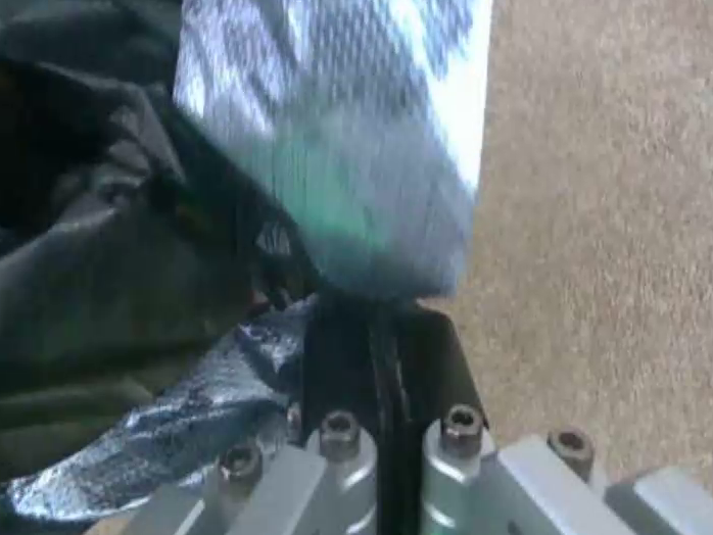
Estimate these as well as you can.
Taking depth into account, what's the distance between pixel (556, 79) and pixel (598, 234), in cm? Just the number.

9.2

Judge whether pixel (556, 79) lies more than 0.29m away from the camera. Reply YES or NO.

YES

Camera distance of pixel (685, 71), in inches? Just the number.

14.5

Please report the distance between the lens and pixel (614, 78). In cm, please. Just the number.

37.1

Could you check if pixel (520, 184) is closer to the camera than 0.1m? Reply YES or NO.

NO

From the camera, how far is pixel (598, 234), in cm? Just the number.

34.4

